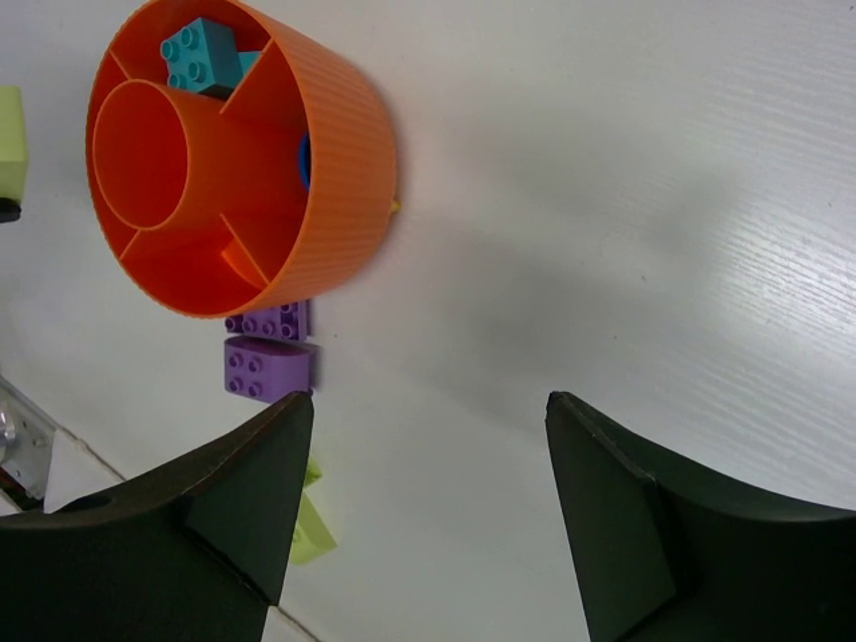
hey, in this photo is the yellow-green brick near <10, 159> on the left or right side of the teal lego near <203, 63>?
left
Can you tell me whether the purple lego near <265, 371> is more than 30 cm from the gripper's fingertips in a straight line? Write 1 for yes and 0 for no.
0
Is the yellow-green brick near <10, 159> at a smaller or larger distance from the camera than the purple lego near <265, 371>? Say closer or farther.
closer
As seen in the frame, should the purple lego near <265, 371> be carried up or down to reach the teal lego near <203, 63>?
up
